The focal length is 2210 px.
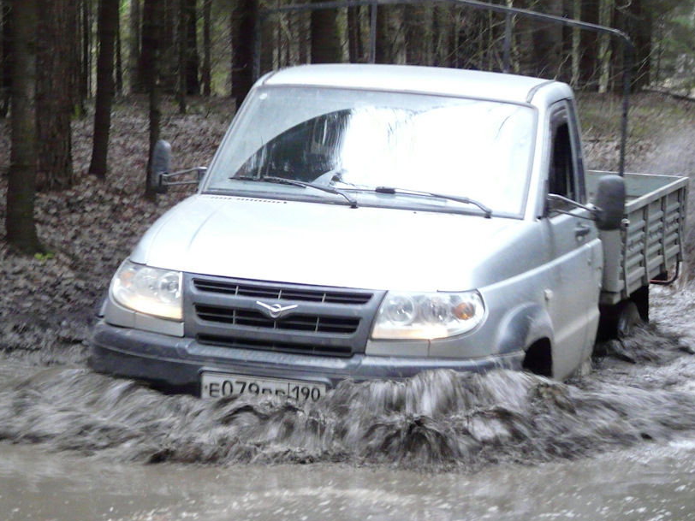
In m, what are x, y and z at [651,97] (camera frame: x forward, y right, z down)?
(62.92, 8.67, -4.63)

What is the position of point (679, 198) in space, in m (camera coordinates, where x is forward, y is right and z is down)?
(20.48, 3.08, -0.58)

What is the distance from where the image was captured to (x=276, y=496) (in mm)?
8800

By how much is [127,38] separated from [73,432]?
66015 mm

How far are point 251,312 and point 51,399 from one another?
4.04ft

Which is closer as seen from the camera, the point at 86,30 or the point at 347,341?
the point at 347,341

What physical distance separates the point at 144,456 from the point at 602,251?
6444 mm

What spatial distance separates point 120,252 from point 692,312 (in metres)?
6.28

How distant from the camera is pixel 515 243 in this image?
36.8ft

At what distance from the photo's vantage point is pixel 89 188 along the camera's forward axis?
104 ft

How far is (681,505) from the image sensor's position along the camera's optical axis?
29.8ft

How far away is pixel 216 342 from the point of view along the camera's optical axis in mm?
10354

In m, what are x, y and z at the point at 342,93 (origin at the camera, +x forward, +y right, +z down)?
(13.29, -0.03, -1.01)

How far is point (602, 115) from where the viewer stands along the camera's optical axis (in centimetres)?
4968

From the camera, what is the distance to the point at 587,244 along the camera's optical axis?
13.8m

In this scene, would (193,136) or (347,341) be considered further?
(193,136)

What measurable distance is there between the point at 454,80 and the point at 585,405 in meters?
3.18

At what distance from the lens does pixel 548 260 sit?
12.0 meters

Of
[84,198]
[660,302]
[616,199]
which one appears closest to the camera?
[616,199]

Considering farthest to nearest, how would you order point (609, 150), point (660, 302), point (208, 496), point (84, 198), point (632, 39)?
point (632, 39) → point (609, 150) → point (84, 198) → point (660, 302) → point (208, 496)

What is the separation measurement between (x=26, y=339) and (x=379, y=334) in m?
7.60

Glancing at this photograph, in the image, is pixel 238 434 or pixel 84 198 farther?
pixel 84 198

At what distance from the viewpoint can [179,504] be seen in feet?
28.1
